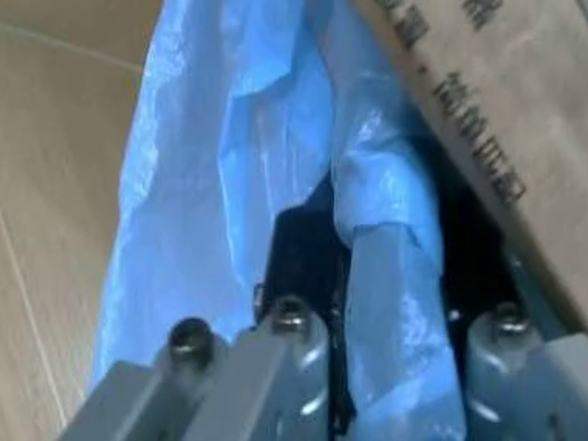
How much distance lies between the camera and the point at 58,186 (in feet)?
1.113

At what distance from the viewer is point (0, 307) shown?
1.039 feet

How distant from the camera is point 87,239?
1.080 feet

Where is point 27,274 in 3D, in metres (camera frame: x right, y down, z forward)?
(-0.164, 0.025, 0.323)

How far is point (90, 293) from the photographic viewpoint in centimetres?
31.9

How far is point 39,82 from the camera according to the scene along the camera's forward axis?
36.2cm

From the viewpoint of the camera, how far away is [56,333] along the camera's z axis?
312 millimetres

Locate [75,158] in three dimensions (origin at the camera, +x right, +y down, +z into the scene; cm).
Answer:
(-14.5, -3.1, 34.5)

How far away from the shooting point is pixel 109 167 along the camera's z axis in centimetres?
34.4

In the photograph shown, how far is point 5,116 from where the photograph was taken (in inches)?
13.93

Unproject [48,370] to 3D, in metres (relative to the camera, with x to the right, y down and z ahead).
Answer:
(-0.142, 0.066, 0.306)

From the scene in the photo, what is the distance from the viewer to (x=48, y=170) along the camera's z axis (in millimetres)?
343
